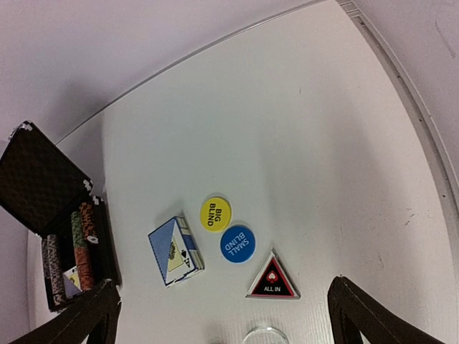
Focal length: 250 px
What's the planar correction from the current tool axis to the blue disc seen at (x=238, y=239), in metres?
You'd move 0.022 m to the right and 0.136 m down.

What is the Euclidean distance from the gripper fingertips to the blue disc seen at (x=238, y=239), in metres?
About 0.232 m straight-line.

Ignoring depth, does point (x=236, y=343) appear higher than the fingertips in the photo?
No.

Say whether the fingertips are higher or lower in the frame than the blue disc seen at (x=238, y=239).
The fingertips are lower in the frame.

